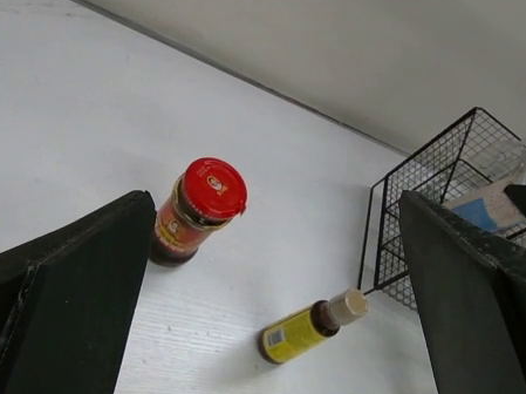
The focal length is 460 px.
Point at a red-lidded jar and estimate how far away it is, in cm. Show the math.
Location: (209, 196)
Edges: (172, 191), (210, 234)
Span in pixels = sqrt((210 - 172)^2 + (234 - 191)^2) = 57 px
True span ≈ 5.5 cm
Depth = focal length * true span / span in pixels = 460 * 5.5 / 57 = 44.4 cm
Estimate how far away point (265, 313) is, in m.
0.54
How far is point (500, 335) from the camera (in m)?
0.08
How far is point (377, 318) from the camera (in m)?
0.64
